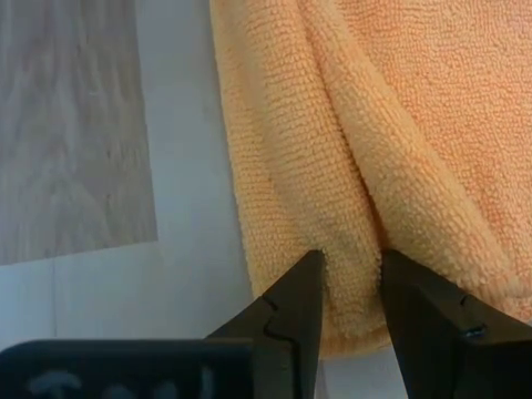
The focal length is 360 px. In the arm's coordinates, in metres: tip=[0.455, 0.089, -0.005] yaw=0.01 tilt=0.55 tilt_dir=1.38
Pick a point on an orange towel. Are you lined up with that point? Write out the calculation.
Orange towel: pixel (447, 125)
Spot straight below the gripper: (351, 262)
Gap right in the picture ~ 0.033 m
Gap up in the picture ~ 0.046 m
Picture right, in the arm's axes = (cos(yaw), sin(yaw)) = (cos(0.01), sin(0.01)) = (1.000, 0.010)
Picture up, in the arm's axes = (-sin(yaw), cos(yaw)) = (-0.010, 1.000)
Move = gap right * picture right + gap up * picture up = 0.033 * (1.000, 0.010) + 0.046 * (-0.010, 1.000) = (0.033, 0.046) m
Goal = tip + move = (0.455, 0.089) + (0.033, 0.046) = (0.488, 0.135) m
Length of the move = sqrt(0.033**2 + 0.046**2) = 0.057 m
Lined up (within 0.02 m)? 0.057 >= 0.02, so no
